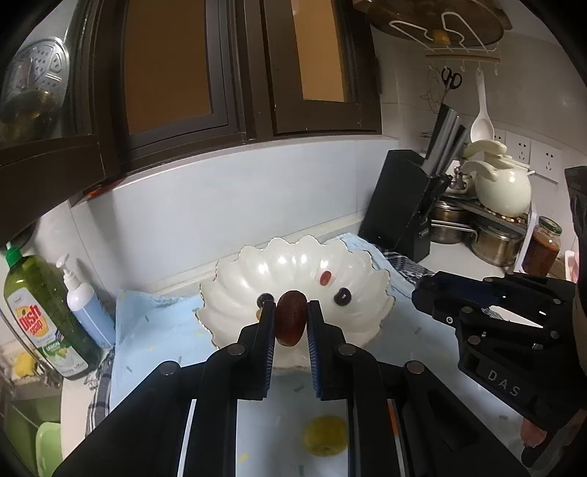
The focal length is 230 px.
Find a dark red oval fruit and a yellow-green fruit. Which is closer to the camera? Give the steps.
Dark red oval fruit: pixel (291, 317), depth ~ 11.0 cm
Yellow-green fruit: pixel (326, 434), depth ~ 15.4 cm
Comparison: 11.0 < 15.4
Answer: dark red oval fruit
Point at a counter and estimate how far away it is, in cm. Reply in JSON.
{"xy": [451, 259], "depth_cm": 43.3}
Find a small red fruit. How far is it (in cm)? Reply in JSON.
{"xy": [325, 277], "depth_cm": 39.6}
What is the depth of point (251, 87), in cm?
35.9
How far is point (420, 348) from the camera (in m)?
0.254
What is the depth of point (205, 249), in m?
0.389
